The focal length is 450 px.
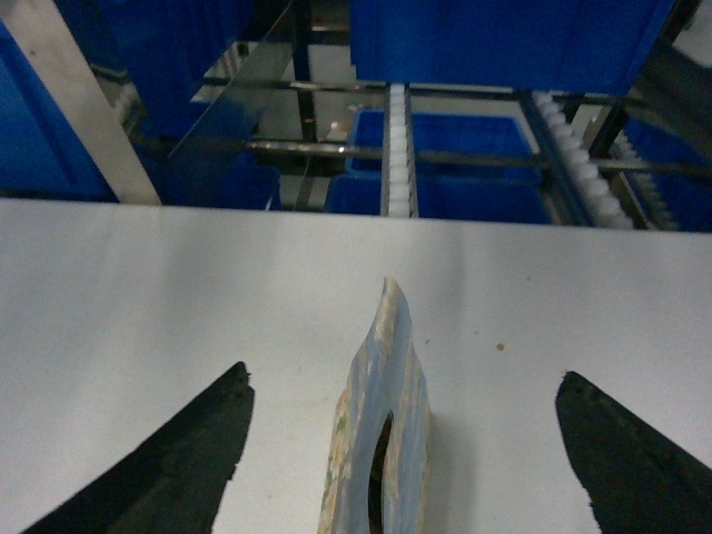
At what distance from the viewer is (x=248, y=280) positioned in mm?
331

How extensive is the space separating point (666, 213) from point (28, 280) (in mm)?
1201

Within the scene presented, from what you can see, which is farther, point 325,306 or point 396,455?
point 325,306

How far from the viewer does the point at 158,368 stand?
0.294 metres

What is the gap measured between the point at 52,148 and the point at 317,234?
271 mm

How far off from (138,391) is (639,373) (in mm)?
328

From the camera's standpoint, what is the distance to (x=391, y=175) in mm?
510

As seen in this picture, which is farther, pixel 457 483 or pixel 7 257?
pixel 7 257

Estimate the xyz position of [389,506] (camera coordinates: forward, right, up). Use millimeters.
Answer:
(155, 9, -81)

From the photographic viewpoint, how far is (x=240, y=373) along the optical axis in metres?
0.095

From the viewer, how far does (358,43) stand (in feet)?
2.152

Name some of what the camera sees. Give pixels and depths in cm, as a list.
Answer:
- worktop (167, 289): 32.7 cm

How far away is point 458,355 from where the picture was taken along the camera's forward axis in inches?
11.71

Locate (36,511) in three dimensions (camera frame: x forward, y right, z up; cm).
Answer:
(24.7, -18.3, -13.2)

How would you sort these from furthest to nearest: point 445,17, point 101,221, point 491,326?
point 445,17, point 101,221, point 491,326

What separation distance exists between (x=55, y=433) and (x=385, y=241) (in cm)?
25.4

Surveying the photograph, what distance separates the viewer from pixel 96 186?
44.3 centimetres

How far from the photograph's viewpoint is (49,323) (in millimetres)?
312
